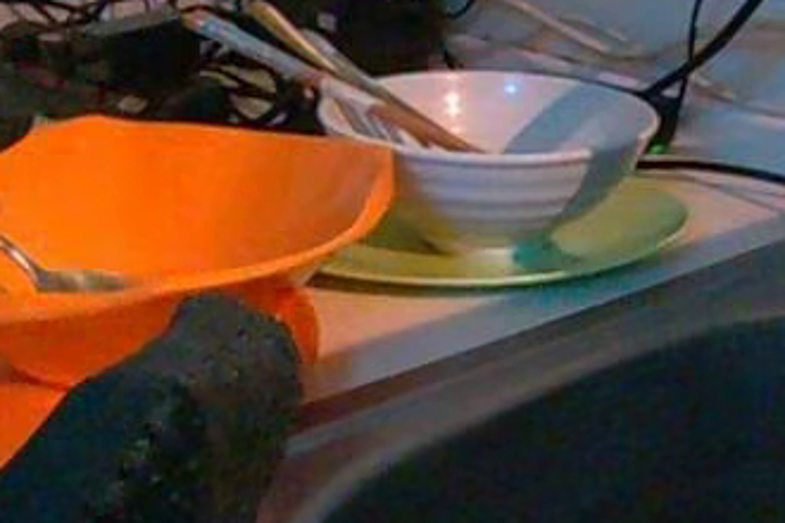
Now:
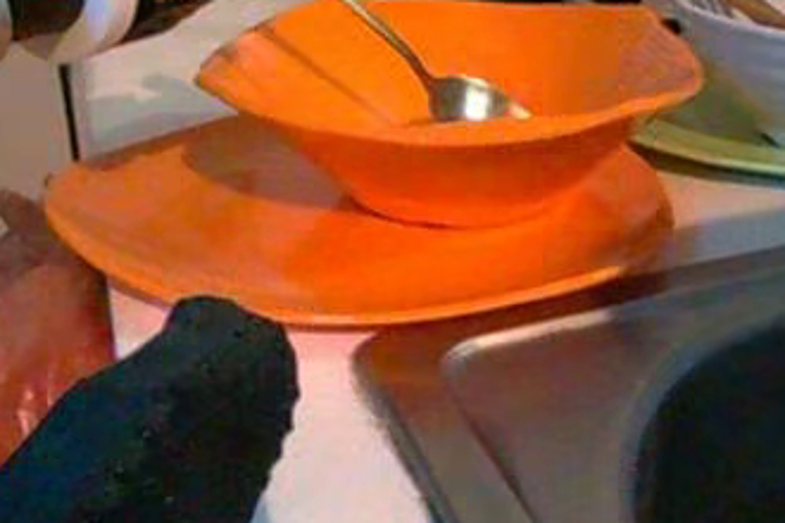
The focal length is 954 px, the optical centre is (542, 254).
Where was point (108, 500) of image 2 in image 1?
on the gripper
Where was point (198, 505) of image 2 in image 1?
on the gripper
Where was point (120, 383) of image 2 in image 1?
on the gripper
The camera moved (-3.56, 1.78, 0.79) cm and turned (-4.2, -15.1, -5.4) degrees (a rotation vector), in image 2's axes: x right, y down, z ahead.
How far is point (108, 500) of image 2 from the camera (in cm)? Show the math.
Same point in image 1: it moves with the camera, so can't triangulate
Depth ≈ 6.4 cm
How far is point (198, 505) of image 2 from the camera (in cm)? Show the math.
Same point in image 1: it moves with the camera, so can't triangulate
Depth ≈ 7.7 cm
